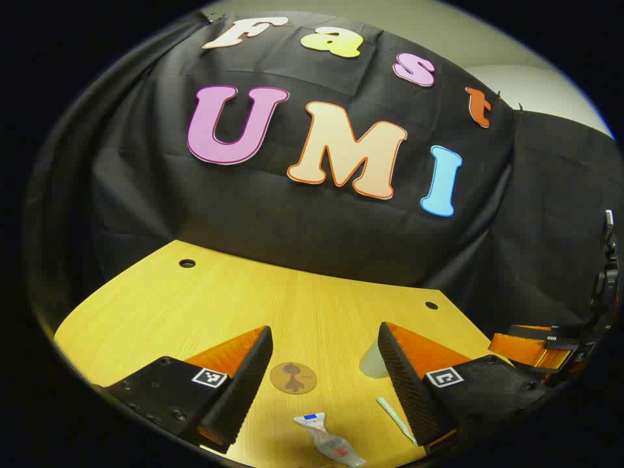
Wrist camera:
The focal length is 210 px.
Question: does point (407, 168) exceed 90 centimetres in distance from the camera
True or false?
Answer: false

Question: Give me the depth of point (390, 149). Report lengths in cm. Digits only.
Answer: 58.1

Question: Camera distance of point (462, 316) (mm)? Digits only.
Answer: 570

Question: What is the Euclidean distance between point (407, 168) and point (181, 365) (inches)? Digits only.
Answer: 29.0

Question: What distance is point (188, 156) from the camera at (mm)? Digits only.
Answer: 540

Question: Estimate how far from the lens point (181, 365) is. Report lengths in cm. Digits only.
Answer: 6.5

